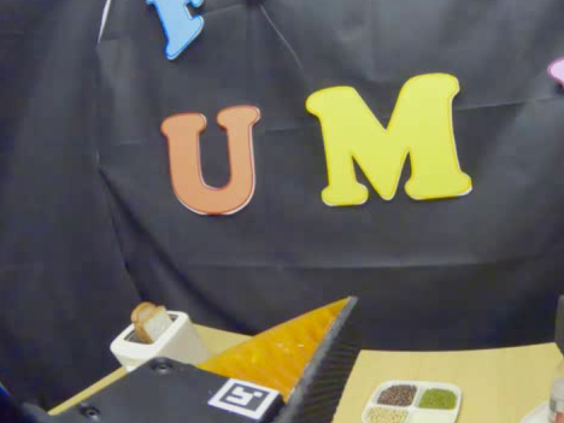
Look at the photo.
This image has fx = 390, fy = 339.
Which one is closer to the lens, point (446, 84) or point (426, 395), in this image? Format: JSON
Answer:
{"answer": "point (426, 395)"}
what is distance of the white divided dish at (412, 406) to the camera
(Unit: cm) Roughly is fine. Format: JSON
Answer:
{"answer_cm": 58}
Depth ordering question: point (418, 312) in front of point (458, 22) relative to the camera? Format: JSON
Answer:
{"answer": false}
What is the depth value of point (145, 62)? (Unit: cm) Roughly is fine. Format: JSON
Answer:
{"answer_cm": 105}
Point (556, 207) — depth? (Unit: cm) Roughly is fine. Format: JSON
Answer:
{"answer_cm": 68}
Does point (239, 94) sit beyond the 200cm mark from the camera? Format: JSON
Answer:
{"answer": false}
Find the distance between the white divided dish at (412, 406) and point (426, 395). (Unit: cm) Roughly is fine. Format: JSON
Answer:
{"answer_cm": 4}
